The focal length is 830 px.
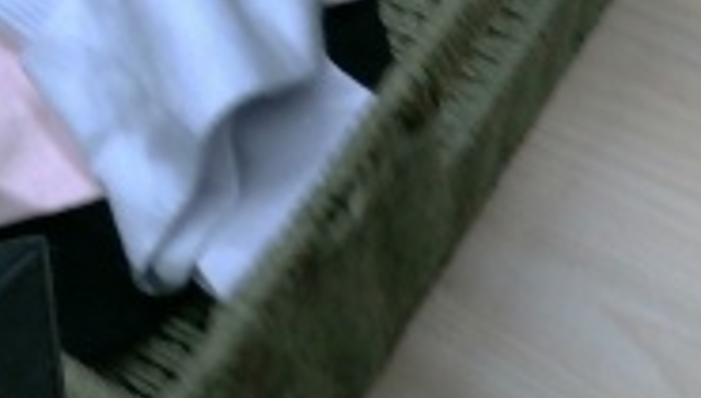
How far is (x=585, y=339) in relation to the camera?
0.251 meters

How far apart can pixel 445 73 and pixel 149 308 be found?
13.5 centimetres

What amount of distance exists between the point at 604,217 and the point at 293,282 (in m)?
0.151

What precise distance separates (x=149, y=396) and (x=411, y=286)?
8.8 centimetres

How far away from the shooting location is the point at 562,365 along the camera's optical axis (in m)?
0.248

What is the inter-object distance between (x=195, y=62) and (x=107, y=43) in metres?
0.047

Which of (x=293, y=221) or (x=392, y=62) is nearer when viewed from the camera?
(x=293, y=221)

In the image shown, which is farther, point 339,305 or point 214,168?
point 214,168

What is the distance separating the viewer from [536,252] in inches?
10.47

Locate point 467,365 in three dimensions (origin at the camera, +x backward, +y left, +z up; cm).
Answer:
(-25.2, -3.6, -5.1)

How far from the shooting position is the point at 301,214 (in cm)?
15.0

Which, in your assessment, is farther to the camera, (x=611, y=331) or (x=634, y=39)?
(x=634, y=39)

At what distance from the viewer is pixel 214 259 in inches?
9.67

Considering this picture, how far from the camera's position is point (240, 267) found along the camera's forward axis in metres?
0.243

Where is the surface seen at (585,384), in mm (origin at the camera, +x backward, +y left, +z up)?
(-245, -71, -56)

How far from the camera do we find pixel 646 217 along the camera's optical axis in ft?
0.876

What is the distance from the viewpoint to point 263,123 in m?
0.259

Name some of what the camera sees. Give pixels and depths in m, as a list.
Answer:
- basket wall (418,195): 0.194 m
- white sock (191,24): 0.235 m
